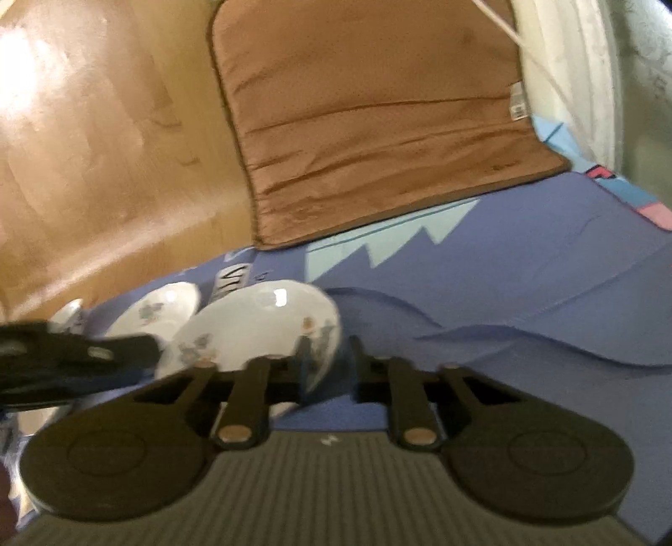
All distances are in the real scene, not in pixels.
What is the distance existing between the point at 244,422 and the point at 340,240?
0.222 metres

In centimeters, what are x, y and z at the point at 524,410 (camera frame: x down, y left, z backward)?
(3.2, -4.5, -5.6)

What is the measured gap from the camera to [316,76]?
0.290 metres

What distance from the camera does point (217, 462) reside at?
4.6cm

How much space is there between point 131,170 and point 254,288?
0.965 feet

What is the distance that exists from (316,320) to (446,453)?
0.121m

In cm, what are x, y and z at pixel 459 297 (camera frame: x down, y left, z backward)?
(1.7, -7.7, -17.1)

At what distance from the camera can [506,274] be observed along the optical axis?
0.171 metres

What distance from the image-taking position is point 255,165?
34.6 cm

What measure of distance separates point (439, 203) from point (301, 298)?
0.165 meters

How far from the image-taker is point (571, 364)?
0.332 feet

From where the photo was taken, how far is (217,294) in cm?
26.8

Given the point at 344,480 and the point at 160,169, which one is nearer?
the point at 344,480

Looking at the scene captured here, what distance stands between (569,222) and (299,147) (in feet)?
0.921

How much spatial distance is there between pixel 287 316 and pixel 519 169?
269 millimetres

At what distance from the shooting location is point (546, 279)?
6.03 inches

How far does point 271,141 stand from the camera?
0.329 meters

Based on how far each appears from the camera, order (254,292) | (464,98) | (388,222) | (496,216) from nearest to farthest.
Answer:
1. (254,292)
2. (496,216)
3. (388,222)
4. (464,98)

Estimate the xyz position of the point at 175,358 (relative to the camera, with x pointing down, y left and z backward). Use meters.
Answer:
(0.054, 0.090, -0.165)

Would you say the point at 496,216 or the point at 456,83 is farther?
the point at 456,83

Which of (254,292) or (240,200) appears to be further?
(240,200)

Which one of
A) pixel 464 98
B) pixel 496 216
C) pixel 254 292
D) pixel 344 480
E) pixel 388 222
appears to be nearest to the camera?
pixel 344 480

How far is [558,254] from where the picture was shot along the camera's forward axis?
164mm
